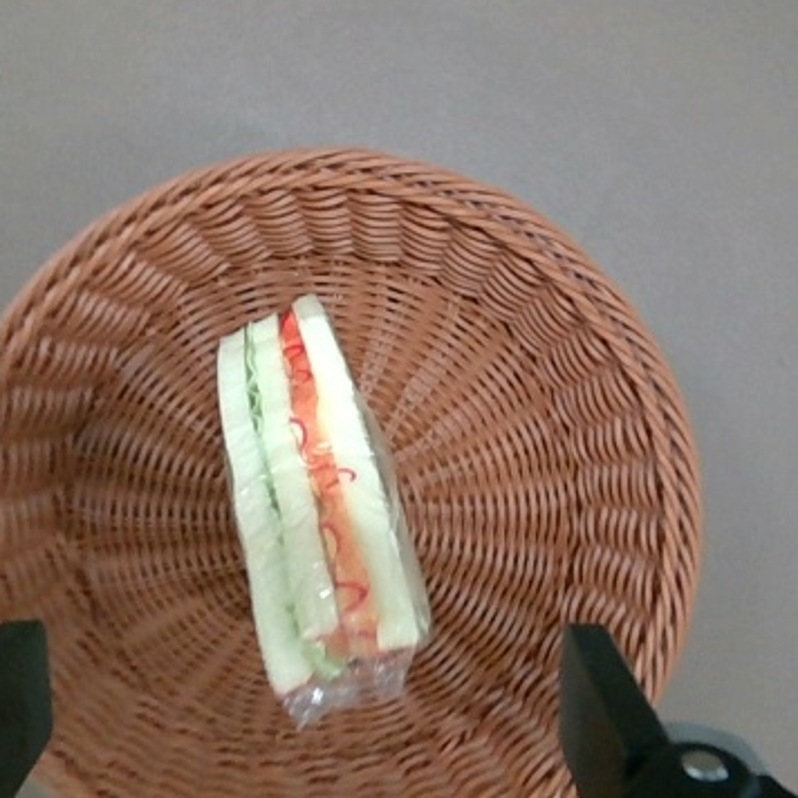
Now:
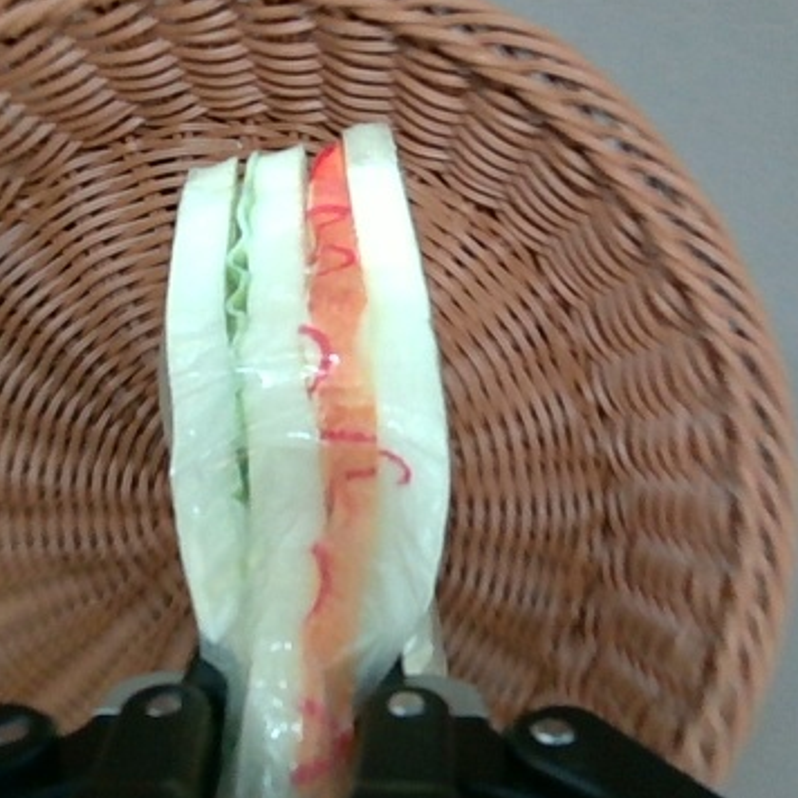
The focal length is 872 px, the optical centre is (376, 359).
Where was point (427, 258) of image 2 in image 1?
[433, 339]
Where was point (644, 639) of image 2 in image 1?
[613, 579]
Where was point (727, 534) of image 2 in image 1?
[656, 499]
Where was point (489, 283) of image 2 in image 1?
[478, 348]
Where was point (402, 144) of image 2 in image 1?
[406, 262]
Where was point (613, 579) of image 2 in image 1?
[588, 542]
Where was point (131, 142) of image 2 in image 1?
[221, 280]
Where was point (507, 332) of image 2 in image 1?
[494, 380]
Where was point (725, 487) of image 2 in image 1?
[650, 468]
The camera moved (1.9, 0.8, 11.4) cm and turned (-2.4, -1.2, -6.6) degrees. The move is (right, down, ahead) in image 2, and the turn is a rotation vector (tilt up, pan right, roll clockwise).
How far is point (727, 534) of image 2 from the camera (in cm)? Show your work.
In image 1: (656, 499)
Lens distortion: small
Corrected for the turn = (656, 499) rotated by (2.4, 1.2, 6.6) degrees = (658, 495)
Disparity in x = 658 - 727 = -69 px
Pixels from centre = 658 - 376 = 282 px
Depth = (focal length * move right - pixels from centre * move ahead) / disparity = (872 * 1.9 - 282 * 11.4) / (-69) = (1656.8 - 3214.8) / (-69) = -1558 / (-69) = 22.6 cm
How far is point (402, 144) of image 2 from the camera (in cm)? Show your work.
In image 1: (406, 262)
Lens distortion: small
Corrected for the turn = (406, 262) rotated by (2.4, 1.2, 6.6) degrees = (438, 230)
Disparity in y = 230 - 144 = 86 px
Pixels from centre = 230 - 359 = -129 px
Depth = (focal length * move down - pixels from centre * move ahead) / disparity = (872 * 0.8 - (-129) * 11.4) / 86 = (697.6 - (-1470.6)) / 86 = 2168.2 / 86 = 25.2 cm
